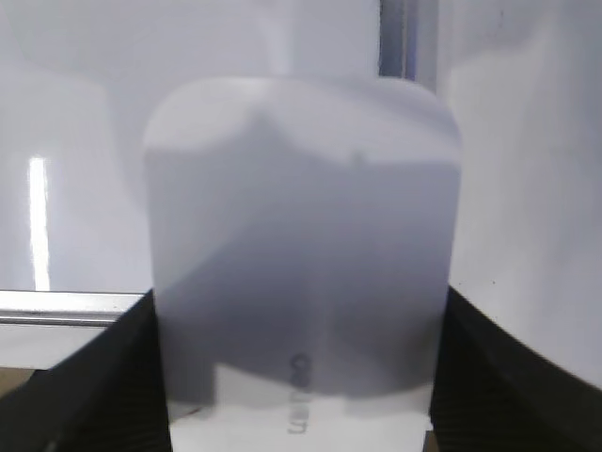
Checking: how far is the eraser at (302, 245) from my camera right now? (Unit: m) From where the picture was taken, the eraser at (302, 245) is about 0.09 m away.
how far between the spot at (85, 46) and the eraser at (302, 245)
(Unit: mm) The eraser at (302, 245) lies at a distance from the spot at (85, 46) of about 212 mm.
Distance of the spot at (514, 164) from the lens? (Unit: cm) Seen from the camera, the spot at (514, 164) lies at a depth of 24 cm.
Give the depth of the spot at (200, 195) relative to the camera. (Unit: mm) In camera coordinates, the spot at (200, 195) has a depth of 92 mm.
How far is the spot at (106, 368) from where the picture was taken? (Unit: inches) The distance from the camera to the spot at (106, 368) is 3 in.
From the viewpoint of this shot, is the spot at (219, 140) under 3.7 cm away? Nope
